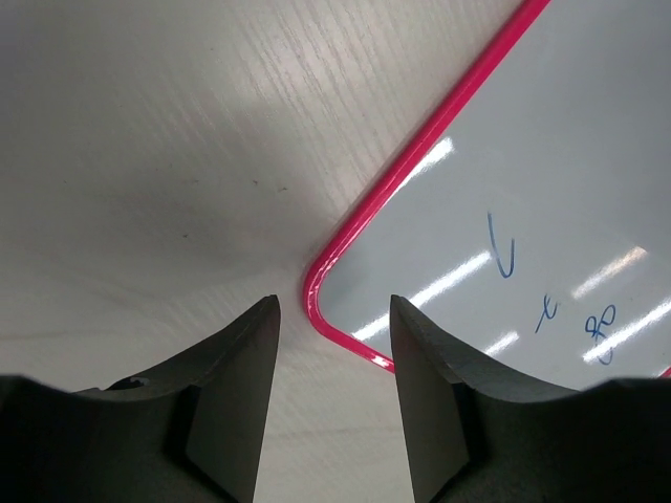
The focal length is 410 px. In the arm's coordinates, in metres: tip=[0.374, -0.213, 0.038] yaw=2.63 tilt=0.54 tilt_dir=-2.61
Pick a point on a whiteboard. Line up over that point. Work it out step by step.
Whiteboard: pixel (525, 235)
Where the gripper would land: (316, 276)
Offset right in the image ≈ 0.104 m
Offset up in the image ≈ 0.005 m
Image right, in the arm's axes = (cos(yaw), sin(yaw)) = (cos(2.63), sin(2.63)) = (-0.872, 0.490)
Image up, in the arm's axes = (-sin(yaw), cos(yaw)) = (-0.490, -0.872)
Move = offset right · image right + offset up · image up = 0.104 · (-0.872, 0.490) + 0.005 · (-0.490, -0.872) = (-0.093, 0.047) m
Goal = tip + move = (0.374, -0.213) + (-0.093, 0.047) = (0.281, -0.166) m
Length of the move = √((-0.093)² + 0.047²) = 0.104 m
Lined up already (within 0.02 m)? 0.104 ≥ 0.02, so no
